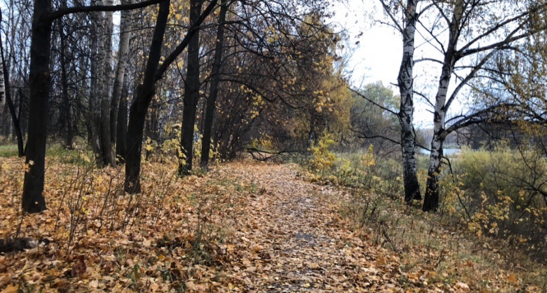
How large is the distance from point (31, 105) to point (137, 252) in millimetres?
2740

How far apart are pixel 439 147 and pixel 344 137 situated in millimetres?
20223

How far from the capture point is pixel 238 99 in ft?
58.4

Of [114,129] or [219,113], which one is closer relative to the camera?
[114,129]

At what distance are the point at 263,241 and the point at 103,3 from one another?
9.53 meters

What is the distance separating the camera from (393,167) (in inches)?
865

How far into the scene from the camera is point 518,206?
32.9ft

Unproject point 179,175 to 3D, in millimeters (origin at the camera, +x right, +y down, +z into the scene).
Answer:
(-2690, 829, 9984)

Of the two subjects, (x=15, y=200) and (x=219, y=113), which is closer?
(x=15, y=200)

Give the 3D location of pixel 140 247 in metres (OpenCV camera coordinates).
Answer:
(-1.73, 1.31, 4.54)

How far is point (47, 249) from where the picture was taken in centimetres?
393

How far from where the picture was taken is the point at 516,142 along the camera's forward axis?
9367 millimetres

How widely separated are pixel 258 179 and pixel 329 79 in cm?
1375

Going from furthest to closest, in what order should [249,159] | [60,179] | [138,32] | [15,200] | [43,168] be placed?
[249,159] > [138,32] > [60,179] > [15,200] > [43,168]

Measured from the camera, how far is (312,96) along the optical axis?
1445cm

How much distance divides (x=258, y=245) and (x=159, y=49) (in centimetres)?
428

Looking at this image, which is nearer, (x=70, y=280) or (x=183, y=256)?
(x=70, y=280)

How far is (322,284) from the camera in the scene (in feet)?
14.3

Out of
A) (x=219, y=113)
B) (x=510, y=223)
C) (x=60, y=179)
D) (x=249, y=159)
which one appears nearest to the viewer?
(x=60, y=179)

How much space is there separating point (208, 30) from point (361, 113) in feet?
109

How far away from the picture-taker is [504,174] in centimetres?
1424

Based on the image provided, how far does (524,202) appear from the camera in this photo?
531 inches

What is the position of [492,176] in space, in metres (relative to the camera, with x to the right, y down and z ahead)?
(10.42, 1.44, 16.61)
